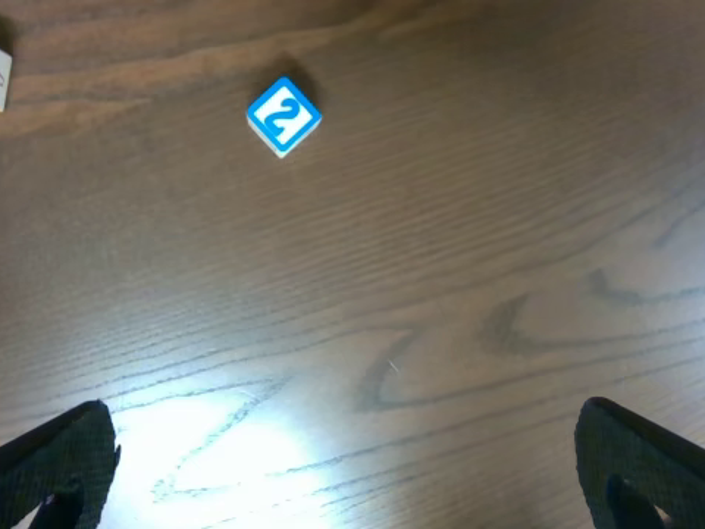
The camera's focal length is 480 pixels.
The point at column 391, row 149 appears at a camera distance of 29.2 centimetres.
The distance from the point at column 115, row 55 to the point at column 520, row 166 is 25.1 centimetres.
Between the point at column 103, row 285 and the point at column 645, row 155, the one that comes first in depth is the point at column 103, row 285.
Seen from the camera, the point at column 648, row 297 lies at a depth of 33.2 centimetres.
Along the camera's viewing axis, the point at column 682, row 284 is 33.6 centimetres out.
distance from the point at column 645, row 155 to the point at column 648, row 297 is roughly 9.7 centimetres
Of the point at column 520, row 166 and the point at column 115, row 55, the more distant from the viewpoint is the point at column 520, row 166.
